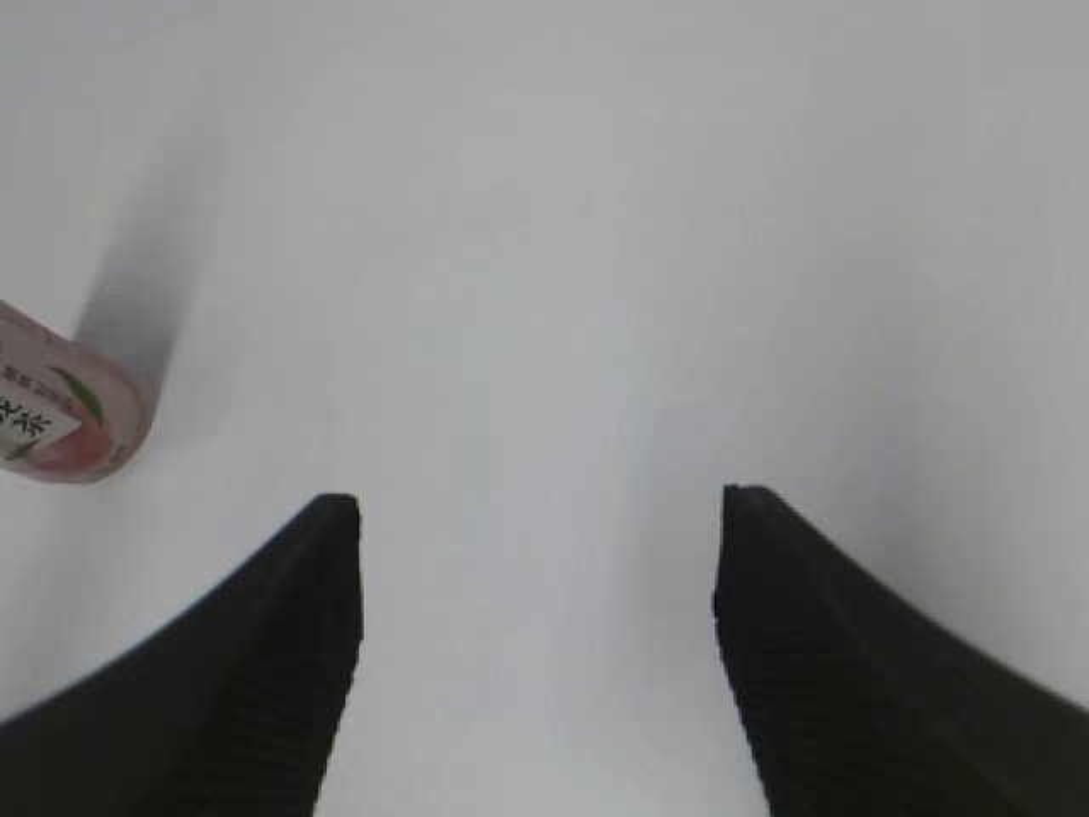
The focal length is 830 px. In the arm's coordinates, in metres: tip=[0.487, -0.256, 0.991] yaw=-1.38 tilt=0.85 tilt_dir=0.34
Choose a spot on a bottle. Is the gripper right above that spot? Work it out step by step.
Bottle: pixel (77, 412)
Spot straight below the gripper: (628, 667)
Offset right in the image: about -0.218 m
Offset up in the image: about 0.103 m
Image right, in the arm's axes = (cos(yaw), sin(yaw)) = (cos(-1.38), sin(-1.38)) = (0.190, -0.982)
Image up, in the arm's axes = (-sin(yaw), cos(yaw)) = (0.982, 0.190)
Move = offset right * image right + offset up * image up = -0.218 * (0.190, -0.982) + 0.103 * (0.982, 0.190) = (0.060, 0.234) m
Target = tip + move = (0.487, -0.256) + (0.060, 0.234) = (0.547, -0.022) m
Length of the move = sqrt(0.060^2 + 0.234^2) = 0.242 m
Lined up (within 0.02 m)? 0.242 >= 0.02, so no
